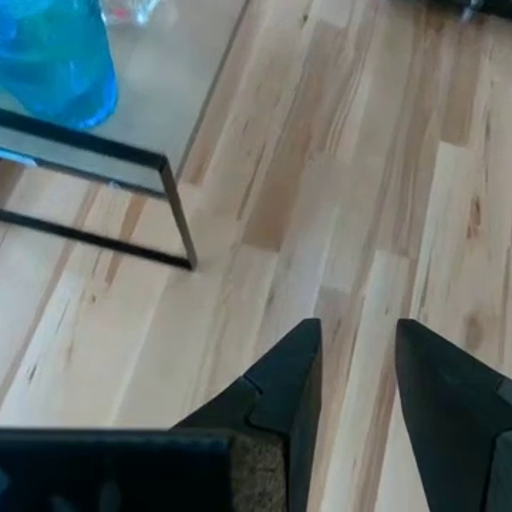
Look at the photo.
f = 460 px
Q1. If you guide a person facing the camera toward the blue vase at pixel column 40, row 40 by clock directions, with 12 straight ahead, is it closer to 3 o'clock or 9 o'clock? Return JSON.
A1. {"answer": "3 o'clock"}

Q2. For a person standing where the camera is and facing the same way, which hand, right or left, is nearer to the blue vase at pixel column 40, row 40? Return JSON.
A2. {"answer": "left"}

